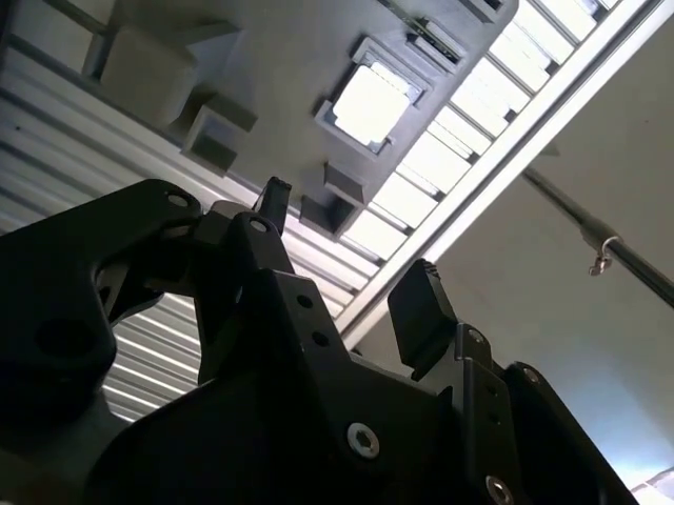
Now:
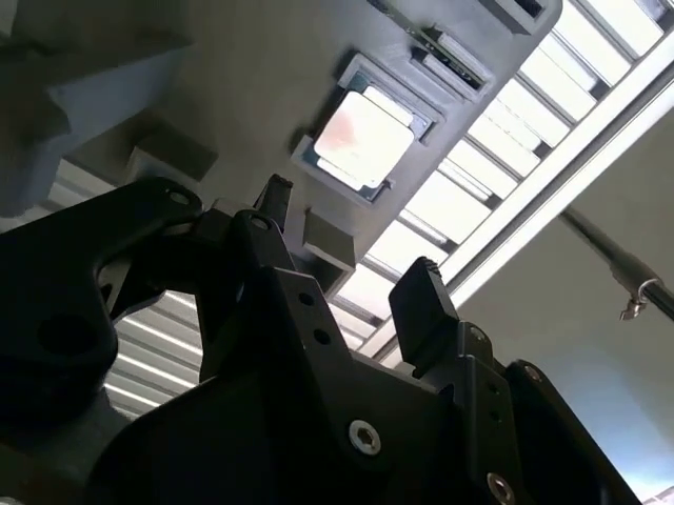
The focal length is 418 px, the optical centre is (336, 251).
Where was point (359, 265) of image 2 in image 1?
[365, 211]
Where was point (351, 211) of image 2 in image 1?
[360, 163]
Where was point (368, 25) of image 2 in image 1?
[374, 16]
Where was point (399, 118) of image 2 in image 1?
[398, 87]
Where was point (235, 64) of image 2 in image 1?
[274, 45]
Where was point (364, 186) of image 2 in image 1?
[371, 141]
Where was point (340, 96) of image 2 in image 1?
[353, 69]
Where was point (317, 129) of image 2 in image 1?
[335, 96]
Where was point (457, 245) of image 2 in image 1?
[445, 195]
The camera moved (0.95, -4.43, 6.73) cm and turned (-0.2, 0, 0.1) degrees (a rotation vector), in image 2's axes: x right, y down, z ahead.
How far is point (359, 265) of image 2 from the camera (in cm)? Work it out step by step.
Match in image 1: (365, 211)
Lens distortion: small
Corrected for the turn = (365, 211) rotated by (0.2, 0, -0.1) degrees = (365, 209)
Disparity in y = 209 − 265 = -56 px
Pixels from centre = 209 − 251 = -42 px
Depth = (focal length × move down − pixels from centre × move ahead) ÷ disparity = (418 × (-4.43) − (-42) × 6.73) ÷ (-56) = (-1851.74 − (-282.66)) ÷ (-56) = -1569.08 ÷ (-56) = 28.0 cm
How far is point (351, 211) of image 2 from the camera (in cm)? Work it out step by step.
Match in image 1: (360, 163)
Lens distortion: small
Corrected for the turn = (360, 163) rotated by (0.2, 0, -0.1) degrees = (360, 161)
Disparity in y = 161 − 211 = -50 px
Pixels from centre = 161 − 251 = -90 px
Depth = (focal length × move down − pixels from centre × move ahead) ÷ disparity = (418 × (-4.43) − (-90) × 6.73) ÷ (-50) = (-1851.74 − (-605.7)) ÷ (-50) = -1246.04 ÷ (-50) = 24.9 cm
